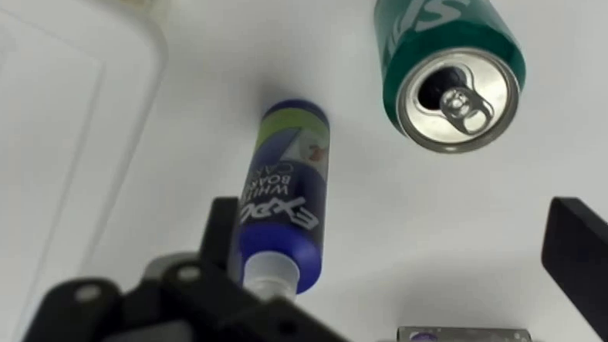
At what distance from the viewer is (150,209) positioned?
1.487 feet

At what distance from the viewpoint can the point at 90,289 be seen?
10.6 cm

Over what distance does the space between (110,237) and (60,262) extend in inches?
5.85

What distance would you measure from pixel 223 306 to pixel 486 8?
0.220 m

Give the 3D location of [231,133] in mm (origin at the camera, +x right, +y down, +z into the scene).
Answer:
(-52, -27, 406)

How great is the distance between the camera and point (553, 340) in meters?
0.510

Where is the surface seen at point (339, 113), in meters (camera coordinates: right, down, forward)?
(0.024, -0.040, 0.390)

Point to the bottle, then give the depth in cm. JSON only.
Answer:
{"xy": [285, 183], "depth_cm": 30.7}

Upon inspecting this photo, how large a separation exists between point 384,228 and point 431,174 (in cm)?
6.2

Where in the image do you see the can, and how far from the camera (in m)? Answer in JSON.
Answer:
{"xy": [437, 29], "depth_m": 0.248}

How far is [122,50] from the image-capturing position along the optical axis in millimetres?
247

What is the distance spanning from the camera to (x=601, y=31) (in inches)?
13.63

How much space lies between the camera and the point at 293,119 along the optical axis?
36.4 centimetres

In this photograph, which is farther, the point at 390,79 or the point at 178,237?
the point at 178,237

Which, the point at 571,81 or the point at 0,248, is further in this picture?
the point at 571,81

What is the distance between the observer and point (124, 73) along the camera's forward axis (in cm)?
25.4

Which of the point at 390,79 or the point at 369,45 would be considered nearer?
the point at 390,79

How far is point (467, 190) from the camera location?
0.422 m

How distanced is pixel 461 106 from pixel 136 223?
30.2cm
